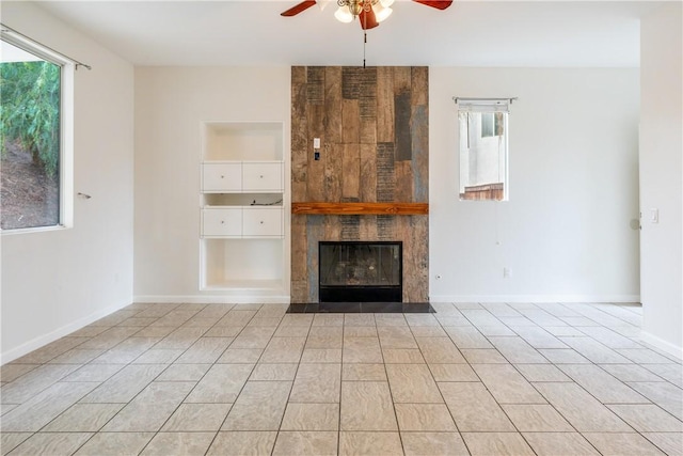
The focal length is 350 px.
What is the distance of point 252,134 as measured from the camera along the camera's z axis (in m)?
4.50

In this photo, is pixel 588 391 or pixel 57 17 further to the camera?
pixel 57 17

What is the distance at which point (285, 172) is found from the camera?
4.16 m

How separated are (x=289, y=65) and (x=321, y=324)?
2.94m

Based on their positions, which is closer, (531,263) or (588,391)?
(588,391)

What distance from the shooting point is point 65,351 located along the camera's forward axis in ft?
9.01

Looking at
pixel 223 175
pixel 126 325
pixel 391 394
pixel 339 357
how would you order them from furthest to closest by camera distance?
pixel 223 175 > pixel 126 325 > pixel 339 357 > pixel 391 394

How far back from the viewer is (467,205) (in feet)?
13.9

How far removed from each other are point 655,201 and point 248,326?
3.66 metres

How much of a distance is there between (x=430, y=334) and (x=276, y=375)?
4.75 ft

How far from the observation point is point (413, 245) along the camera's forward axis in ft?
13.8

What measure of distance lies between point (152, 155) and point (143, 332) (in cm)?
212

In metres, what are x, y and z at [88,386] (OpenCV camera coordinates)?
(-1.58, 0.99, 2.20)

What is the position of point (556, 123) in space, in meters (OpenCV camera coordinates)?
(2.55, -1.24, 4.19)

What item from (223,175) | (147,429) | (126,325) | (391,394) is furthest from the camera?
(223,175)

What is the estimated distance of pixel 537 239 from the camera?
166 inches

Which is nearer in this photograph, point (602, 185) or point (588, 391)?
point (588, 391)

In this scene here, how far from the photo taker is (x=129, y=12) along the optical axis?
3.00 meters

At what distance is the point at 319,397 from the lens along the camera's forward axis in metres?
2.06

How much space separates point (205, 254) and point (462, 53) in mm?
3738

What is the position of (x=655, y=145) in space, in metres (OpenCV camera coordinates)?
(2.53, -0.66, 2.84)

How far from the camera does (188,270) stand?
4.22 meters

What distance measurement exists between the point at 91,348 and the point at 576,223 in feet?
16.7
